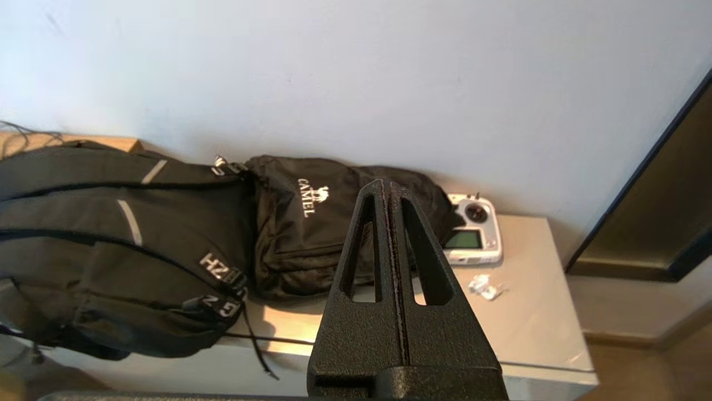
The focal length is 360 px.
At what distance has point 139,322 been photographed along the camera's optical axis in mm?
475

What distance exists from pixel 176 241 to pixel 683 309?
1.330 meters

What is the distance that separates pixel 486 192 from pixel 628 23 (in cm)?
37.1

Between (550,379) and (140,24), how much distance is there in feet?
2.889

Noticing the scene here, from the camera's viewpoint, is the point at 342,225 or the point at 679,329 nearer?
the point at 342,225

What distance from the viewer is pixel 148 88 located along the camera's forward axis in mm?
676

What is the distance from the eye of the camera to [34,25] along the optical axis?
61.0 centimetres

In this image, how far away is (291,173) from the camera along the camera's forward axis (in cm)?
70.0

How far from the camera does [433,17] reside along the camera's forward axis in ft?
1.735

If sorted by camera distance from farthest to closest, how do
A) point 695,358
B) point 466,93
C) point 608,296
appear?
point 695,358
point 608,296
point 466,93

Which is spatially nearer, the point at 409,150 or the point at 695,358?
the point at 409,150

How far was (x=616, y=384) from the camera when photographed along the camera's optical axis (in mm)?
1113

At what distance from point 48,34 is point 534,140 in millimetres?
887

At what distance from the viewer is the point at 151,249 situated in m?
0.498

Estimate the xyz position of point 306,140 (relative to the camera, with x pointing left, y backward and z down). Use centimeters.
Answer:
(10.1, -72.1, -13.4)

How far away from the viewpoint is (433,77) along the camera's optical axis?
0.597 meters

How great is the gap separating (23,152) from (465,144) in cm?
75.8

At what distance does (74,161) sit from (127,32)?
23.2cm

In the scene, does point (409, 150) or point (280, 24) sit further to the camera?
point (409, 150)

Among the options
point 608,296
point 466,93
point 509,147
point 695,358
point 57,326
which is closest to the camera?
point 57,326

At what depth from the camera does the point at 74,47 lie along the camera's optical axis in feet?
2.069

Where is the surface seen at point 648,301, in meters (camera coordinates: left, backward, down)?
(-0.832, -1.011, 0.269)

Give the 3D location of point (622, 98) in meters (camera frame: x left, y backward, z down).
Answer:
(-0.440, -0.586, -0.179)
